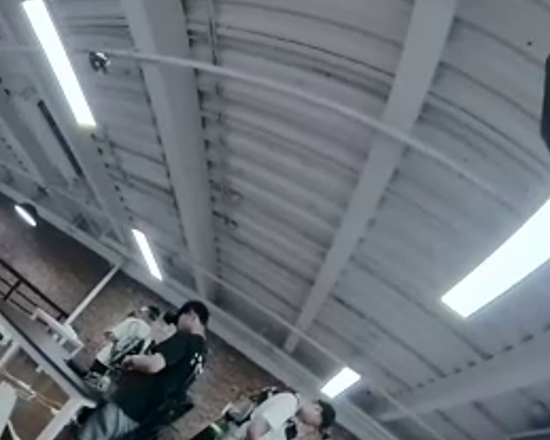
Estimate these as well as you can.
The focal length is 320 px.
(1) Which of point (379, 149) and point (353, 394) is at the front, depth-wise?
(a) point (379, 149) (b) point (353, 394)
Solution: a
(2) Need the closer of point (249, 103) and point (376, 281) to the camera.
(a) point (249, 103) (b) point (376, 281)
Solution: a
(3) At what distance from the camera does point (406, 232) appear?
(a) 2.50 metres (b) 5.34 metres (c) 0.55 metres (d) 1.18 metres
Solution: a
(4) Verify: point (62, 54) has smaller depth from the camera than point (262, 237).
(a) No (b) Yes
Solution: b
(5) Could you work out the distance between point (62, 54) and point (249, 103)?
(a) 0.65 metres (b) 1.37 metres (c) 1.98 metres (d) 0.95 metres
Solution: b
